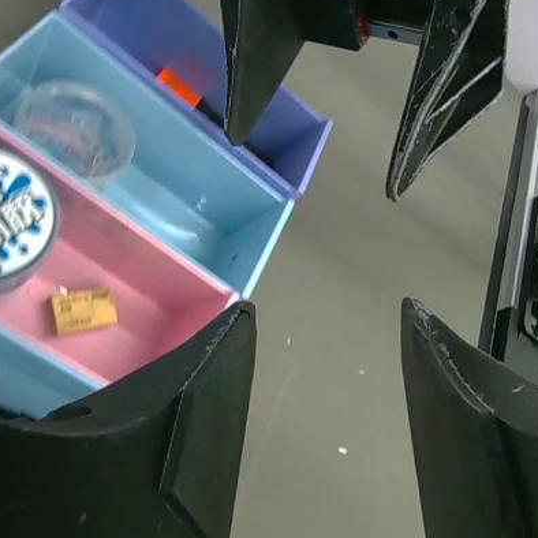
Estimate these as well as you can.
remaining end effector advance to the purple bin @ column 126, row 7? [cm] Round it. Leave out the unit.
26
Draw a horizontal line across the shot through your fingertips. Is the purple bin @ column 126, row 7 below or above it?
above
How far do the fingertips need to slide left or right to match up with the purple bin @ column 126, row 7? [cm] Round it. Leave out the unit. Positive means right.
-13
